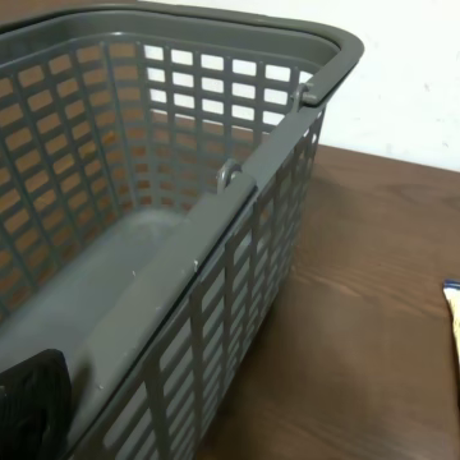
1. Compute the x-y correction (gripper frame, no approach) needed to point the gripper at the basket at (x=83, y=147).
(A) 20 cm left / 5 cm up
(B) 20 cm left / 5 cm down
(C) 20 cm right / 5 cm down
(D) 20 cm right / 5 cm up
B
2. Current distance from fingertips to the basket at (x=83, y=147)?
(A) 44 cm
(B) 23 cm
A
